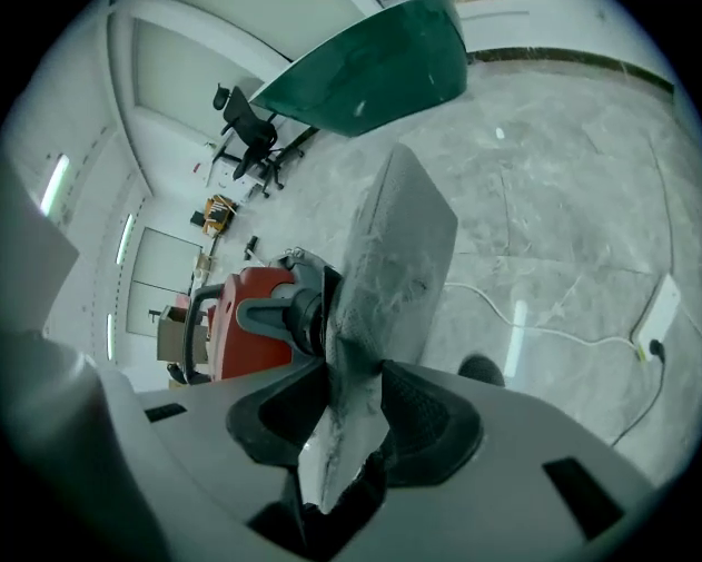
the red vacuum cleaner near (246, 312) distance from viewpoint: 4.3 in
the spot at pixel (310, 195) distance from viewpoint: 40.0 in
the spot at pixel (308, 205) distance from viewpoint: 39.2 in
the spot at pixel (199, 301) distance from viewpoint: 6.4 in
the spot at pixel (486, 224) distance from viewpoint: 14.7 in
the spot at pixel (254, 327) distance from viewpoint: 4.3 in
